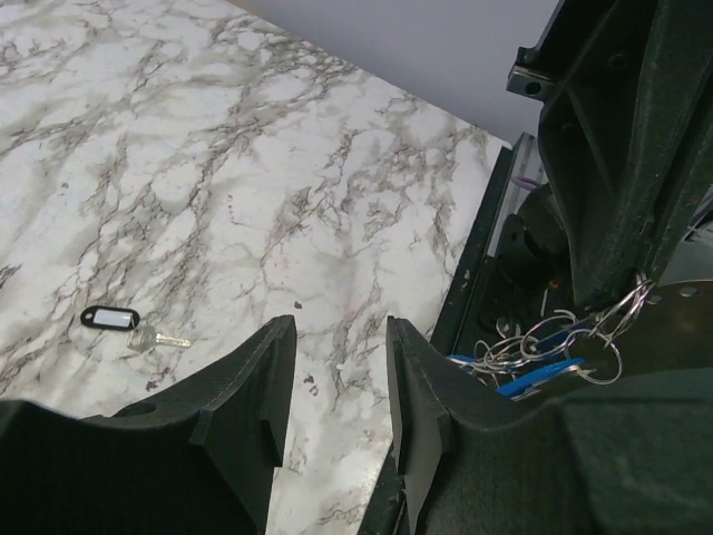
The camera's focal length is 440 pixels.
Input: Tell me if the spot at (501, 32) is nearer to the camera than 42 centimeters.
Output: No.
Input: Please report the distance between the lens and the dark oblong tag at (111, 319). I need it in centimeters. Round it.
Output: 39
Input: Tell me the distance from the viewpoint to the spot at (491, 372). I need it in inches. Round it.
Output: 18
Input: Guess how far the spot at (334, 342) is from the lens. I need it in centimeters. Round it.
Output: 44
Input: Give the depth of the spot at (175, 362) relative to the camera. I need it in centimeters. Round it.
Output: 39
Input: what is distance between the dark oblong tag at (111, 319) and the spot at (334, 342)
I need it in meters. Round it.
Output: 0.20
